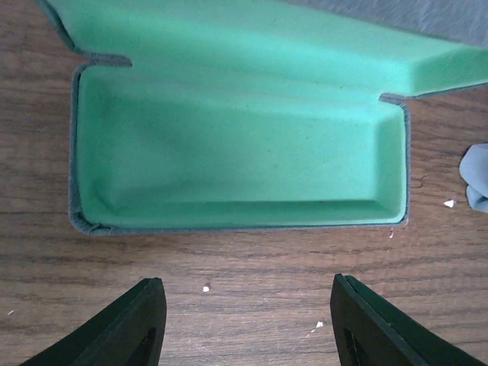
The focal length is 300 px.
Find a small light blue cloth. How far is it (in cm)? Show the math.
Position in the image: (473, 167)
Edge pixels: (473, 145), (473, 208)
Span in the image = 208 - 145 = 63 px
Real span ≈ 4.3 cm
Distance from the camera = focal length · real span / span in the image = 300 · 4.3 / 63 = 20.5 cm
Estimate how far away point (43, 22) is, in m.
0.121
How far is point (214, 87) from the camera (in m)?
0.135
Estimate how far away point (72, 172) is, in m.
0.112
